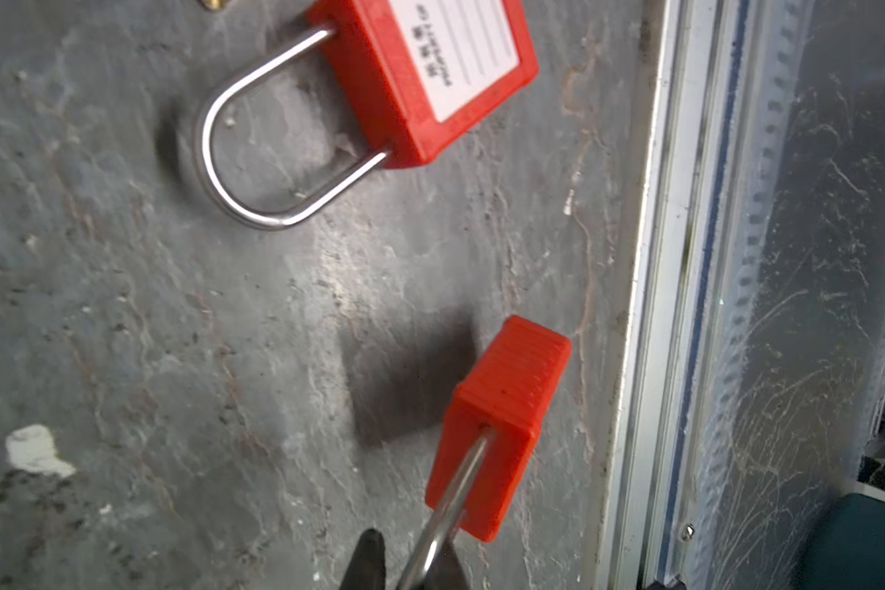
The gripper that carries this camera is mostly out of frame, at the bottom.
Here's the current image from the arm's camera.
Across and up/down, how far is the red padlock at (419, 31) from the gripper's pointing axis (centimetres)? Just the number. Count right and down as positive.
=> (0.5, -9.4)
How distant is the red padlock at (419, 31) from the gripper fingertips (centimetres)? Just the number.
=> 10.6
